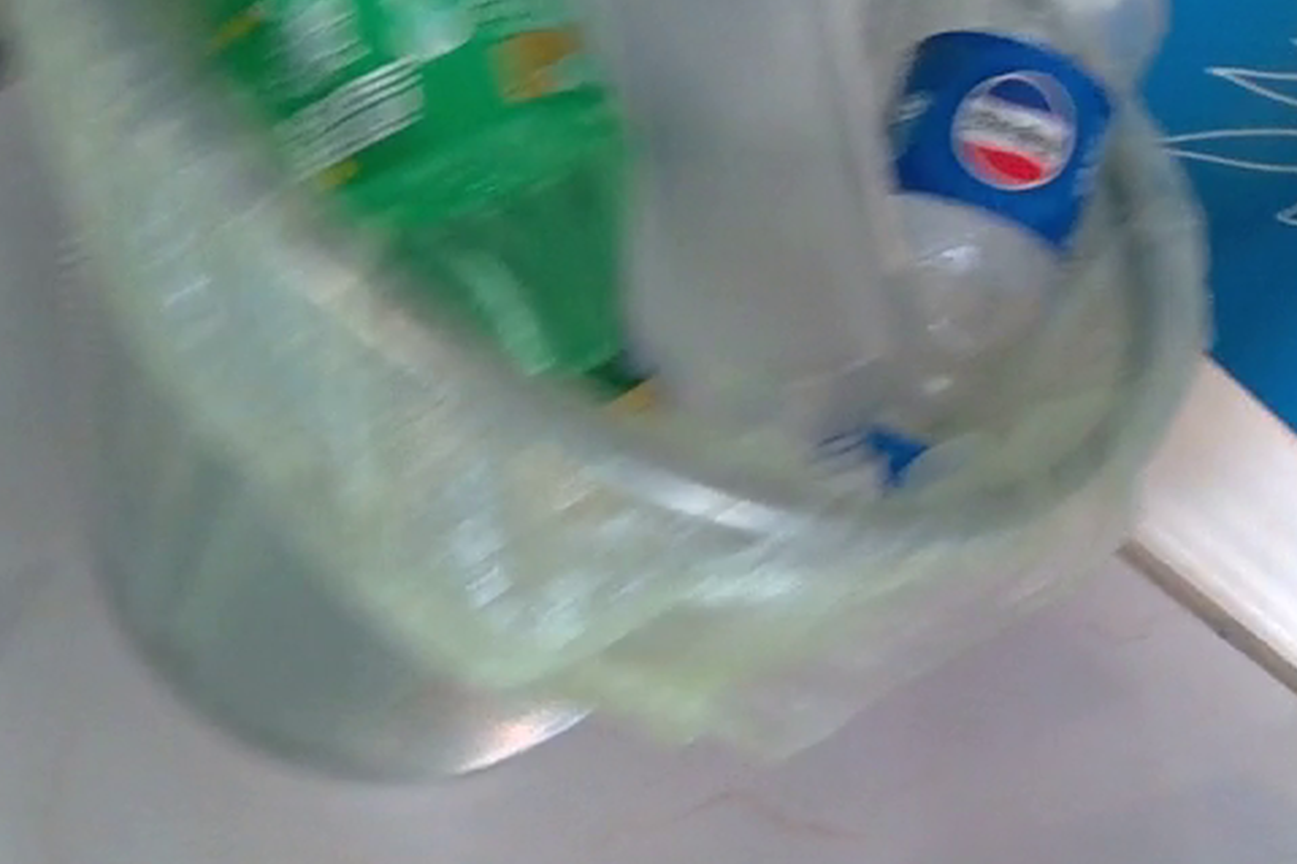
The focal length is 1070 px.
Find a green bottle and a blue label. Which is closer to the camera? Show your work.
Green bottle: at (423, 79), depth ≈ 15.8 cm
Blue label: at (1003, 123), depth ≈ 25.0 cm
Compare the depths: 15.8 < 25.0
Answer: green bottle
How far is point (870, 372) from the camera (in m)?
0.227
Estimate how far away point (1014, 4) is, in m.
0.311
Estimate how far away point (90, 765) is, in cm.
35.2
